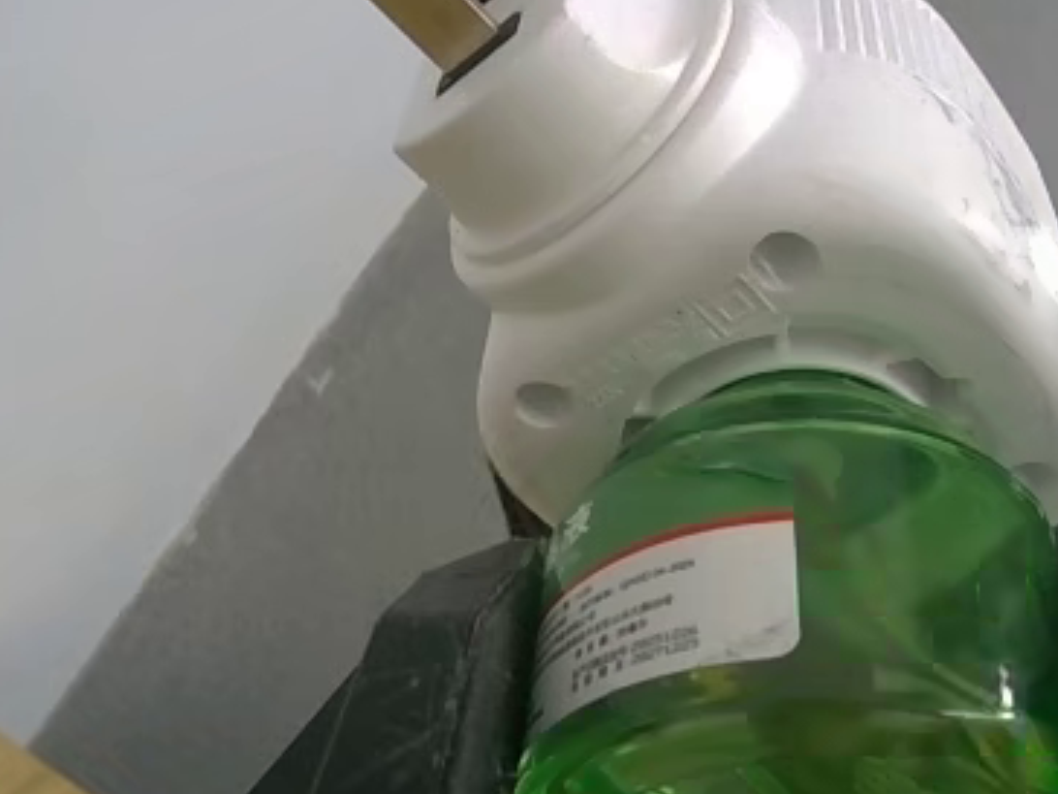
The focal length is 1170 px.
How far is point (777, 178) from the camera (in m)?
0.091
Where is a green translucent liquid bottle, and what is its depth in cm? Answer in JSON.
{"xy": [806, 754], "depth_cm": 7.3}
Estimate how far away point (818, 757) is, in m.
0.073
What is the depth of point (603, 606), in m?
0.082
